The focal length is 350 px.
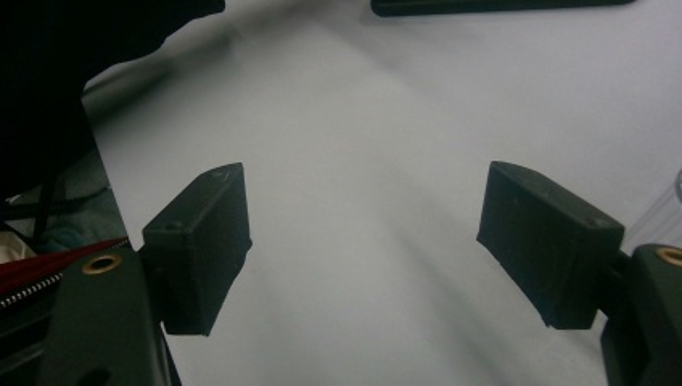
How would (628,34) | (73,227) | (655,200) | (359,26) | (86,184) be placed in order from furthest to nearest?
(86,184)
(73,227)
(359,26)
(628,34)
(655,200)

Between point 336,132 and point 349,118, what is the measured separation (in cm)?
1.3

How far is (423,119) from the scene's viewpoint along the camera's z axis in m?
0.200

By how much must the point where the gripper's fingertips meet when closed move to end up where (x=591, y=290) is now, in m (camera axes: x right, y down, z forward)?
(0.045, 0.014, -0.038)

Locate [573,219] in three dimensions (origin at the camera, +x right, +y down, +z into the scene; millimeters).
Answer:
(49, 6, 72)

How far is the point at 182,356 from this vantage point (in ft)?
0.573

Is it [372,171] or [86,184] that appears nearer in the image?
[372,171]

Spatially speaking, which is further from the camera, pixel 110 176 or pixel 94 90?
pixel 94 90

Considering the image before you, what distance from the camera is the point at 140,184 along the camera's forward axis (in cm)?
24.7

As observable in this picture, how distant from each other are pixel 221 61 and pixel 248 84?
4.8cm

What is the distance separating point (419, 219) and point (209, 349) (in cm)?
12.2

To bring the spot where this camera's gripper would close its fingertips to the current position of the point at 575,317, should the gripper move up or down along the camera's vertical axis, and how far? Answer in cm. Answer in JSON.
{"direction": "down", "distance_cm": 2.1}

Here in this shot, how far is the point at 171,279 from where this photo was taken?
7.2 centimetres

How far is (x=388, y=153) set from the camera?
0.196 metres

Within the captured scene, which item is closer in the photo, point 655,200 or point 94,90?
point 655,200

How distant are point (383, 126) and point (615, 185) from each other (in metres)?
0.115

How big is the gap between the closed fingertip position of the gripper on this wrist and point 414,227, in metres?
0.065

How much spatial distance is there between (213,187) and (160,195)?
172mm

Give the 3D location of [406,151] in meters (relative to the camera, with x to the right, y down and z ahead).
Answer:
(0.036, -0.022, 0.193)

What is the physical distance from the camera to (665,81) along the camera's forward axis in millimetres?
167

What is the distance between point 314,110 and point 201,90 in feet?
0.360

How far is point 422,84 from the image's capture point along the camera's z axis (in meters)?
0.213

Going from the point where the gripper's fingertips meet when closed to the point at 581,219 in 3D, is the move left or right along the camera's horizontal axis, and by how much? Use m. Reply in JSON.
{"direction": "right", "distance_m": 0.041}

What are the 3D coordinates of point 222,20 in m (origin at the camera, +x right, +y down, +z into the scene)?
(-0.110, -0.161, 0.325)

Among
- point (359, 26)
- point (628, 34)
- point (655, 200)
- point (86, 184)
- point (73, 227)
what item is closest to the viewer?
point (655, 200)

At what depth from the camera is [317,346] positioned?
0.515 feet

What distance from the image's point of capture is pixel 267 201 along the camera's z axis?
0.206 metres
